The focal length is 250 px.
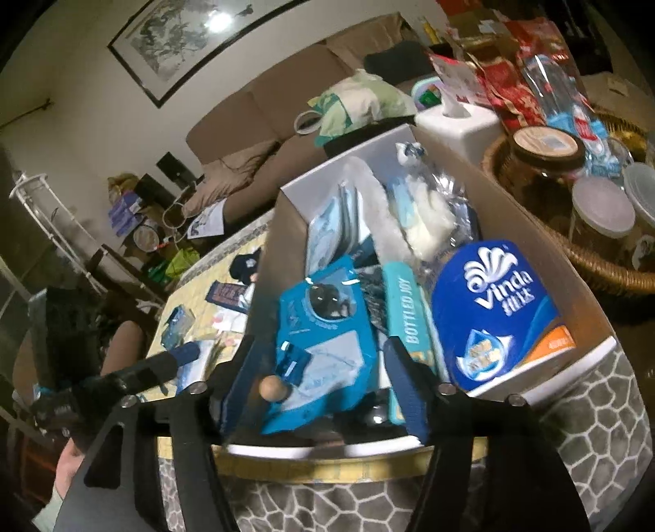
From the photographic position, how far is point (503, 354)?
4.10 inches

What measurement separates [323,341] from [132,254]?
2148 millimetres

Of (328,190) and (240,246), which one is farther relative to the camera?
(240,246)

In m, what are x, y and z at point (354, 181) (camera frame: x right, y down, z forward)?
(0.047, -0.133, 0.350)

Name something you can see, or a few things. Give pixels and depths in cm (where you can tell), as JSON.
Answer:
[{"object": "clear window", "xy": [330, 300]}, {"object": "glossy blue Vinda tissue pack", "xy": [498, 311], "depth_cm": 12.0}, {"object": "white rectangular cardboard box", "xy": [528, 229], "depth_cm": 13.9}]

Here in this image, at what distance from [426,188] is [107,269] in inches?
78.06

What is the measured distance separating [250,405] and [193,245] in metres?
1.390

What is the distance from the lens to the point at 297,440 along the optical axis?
0.185 meters

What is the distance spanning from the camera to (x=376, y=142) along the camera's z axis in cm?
36.5

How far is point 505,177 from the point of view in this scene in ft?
0.862

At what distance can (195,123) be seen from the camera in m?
1.454

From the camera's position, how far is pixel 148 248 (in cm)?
158.8

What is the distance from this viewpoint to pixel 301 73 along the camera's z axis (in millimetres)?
1223

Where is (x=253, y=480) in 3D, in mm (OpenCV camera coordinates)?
(-81, 246, 215)

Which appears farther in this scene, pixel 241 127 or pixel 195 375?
pixel 241 127

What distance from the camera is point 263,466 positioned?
22.5cm

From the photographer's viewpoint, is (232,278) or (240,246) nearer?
(232,278)

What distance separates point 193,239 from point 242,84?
113.2 centimetres
